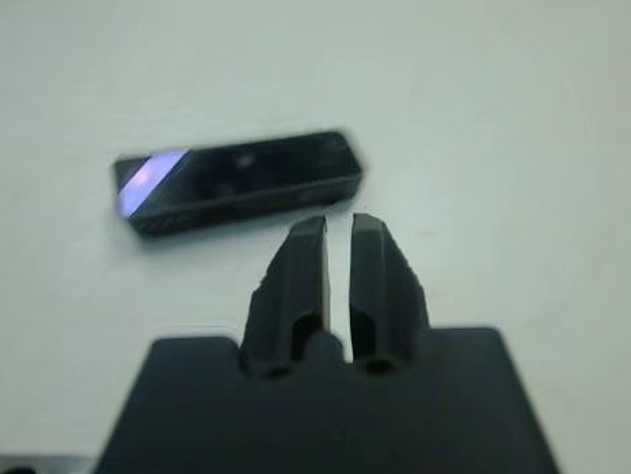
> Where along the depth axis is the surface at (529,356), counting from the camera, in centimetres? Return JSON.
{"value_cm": 14.0}
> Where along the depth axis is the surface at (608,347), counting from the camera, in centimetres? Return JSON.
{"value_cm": 14.6}
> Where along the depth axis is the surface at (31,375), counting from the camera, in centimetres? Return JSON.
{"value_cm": 12.0}
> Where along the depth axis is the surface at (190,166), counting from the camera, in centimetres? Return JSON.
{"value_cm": 14.7}
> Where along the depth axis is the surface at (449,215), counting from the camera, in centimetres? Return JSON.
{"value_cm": 17.0}
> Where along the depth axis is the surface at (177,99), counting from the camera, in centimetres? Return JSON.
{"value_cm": 18.6}
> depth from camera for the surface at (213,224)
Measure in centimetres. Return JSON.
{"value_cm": 15.1}
